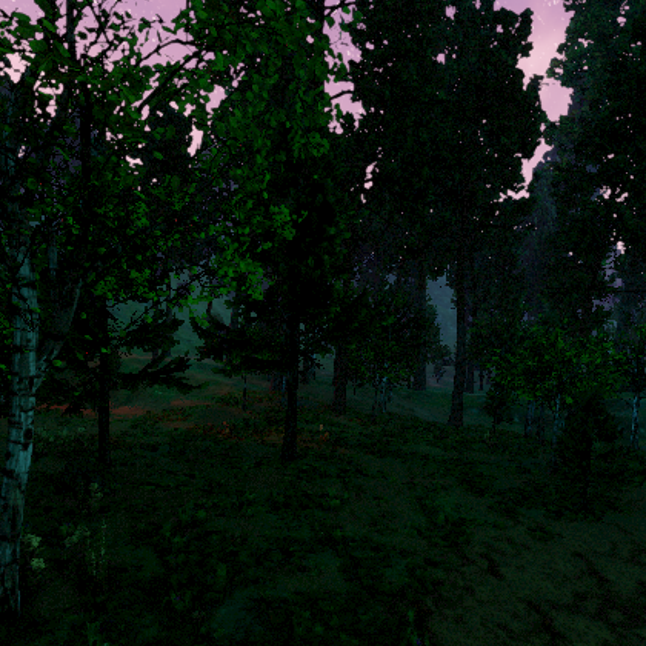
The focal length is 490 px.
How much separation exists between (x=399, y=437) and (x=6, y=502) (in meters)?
19.2

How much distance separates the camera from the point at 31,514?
410 inches

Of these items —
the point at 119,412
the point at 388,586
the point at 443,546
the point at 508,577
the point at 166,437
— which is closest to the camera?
the point at 388,586

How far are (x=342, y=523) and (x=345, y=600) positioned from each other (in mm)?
3817

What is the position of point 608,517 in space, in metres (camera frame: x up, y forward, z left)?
(-5.52, 13.59, -7.96)

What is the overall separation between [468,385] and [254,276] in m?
55.8

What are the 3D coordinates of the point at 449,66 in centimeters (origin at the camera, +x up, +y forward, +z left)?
(2460, 5317, -1230)

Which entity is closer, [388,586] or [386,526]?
[388,586]

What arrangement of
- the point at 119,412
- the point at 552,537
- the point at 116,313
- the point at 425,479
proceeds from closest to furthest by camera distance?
the point at 552,537, the point at 425,479, the point at 119,412, the point at 116,313

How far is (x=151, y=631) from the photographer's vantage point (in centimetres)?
651

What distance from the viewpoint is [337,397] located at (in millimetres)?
32942

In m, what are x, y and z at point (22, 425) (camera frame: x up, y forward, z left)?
(-1.46, 6.58, 4.24)

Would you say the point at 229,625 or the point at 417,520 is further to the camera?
the point at 417,520

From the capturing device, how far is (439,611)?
7.89m

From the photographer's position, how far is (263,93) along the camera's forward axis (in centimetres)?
596

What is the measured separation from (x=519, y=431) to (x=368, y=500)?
27626 millimetres

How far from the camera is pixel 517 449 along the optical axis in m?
21.9

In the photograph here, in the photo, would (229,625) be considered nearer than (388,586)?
Yes

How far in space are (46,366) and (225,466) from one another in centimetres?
915

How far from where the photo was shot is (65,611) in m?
6.83

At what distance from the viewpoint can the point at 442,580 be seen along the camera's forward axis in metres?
9.10

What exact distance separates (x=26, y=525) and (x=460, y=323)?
3108cm

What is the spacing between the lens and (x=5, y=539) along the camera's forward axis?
6387 millimetres
